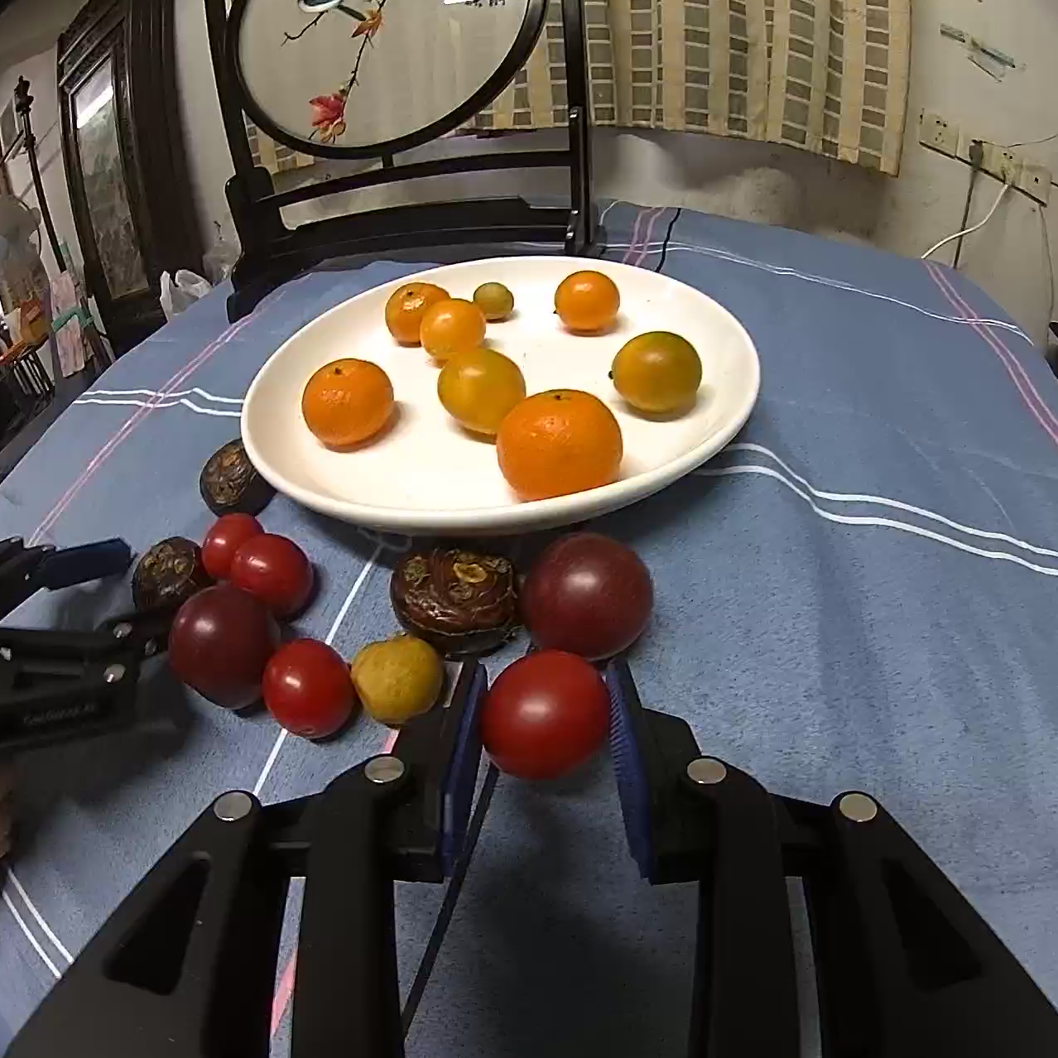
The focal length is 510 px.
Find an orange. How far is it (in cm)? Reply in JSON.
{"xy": [560, 443], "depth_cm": 16.8}
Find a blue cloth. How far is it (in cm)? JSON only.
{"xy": [900, 600], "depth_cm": 16.0}
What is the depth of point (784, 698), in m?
0.142
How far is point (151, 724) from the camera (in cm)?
14.3
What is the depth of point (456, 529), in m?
0.154
